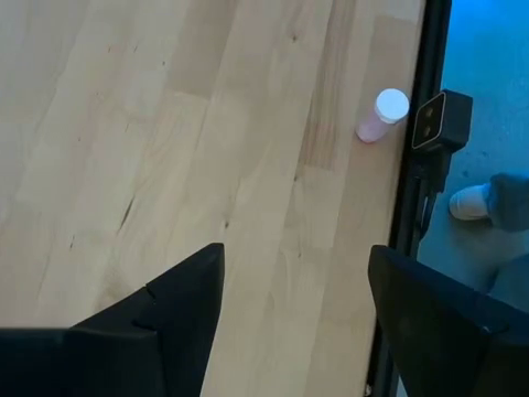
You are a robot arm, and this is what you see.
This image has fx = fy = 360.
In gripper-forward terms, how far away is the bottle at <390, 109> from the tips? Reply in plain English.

19cm ahead.

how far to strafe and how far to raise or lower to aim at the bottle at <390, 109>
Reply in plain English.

9cm right and 3cm up, roughly.

